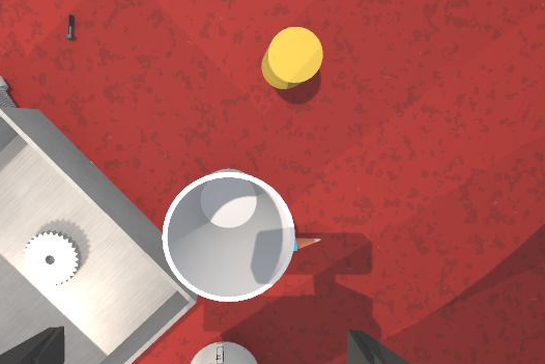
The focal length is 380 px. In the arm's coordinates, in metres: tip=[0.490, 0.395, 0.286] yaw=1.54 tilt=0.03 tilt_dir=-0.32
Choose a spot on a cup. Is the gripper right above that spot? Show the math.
Cup: at (228, 236)
Where the gripper would land: (221, 196)
Offset right in the image ~ 0.007 m
Offset up in the image ~ -0.031 m
Image right, in the arm's axes = (cos(yaw), sin(yaw)) = (cos(1.54), sin(1.54)) = (0.031, 1.000)
Image up, in the arm's axes = (-sin(yaw), cos(yaw)) = (-1.000, 0.031)
Move = offset right * image right + offset up * image up = 0.007 * (0.031, 1.000) + (-0.031) * (-1.000, 0.031) = (0.031, 0.006) m
Goal = tip + move = (0.490, 0.395) + (0.031, 0.006) = (0.521, 0.401) m
Length of the move = sqrt(0.031**2 + 0.006**2) = 0.032 m
Lined up (within 0.02 m)? 0.032 >= 0.02, so no
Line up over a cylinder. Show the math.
Cylinder: at (291, 58)
Where the gripper would land: (221, 196)
Offset right in the image ~ 0.051 m
Offset up in the image ~ 0.112 m
Image right, in the arm's axes = (cos(yaw), sin(yaw)) = (cos(1.54), sin(1.54)) = (0.031, 1.000)
Image up, in the arm's axes = (-sin(yaw), cos(yaw)) = (-1.000, 0.031)
Move = offset right * image right + offset up * image up = 0.051 * (0.031, 1.000) + 0.112 * (-1.000, 0.031) = (-0.110, 0.054) m
Goal = tip + move = (0.490, 0.395) + (-0.110, 0.054) = (0.380, 0.449) m
Length of the move = sqrt((-0.110)**2 + 0.054**2) = 0.123 m
Lined up already (within 0.02 m)? 0.123 >= 0.02, so no
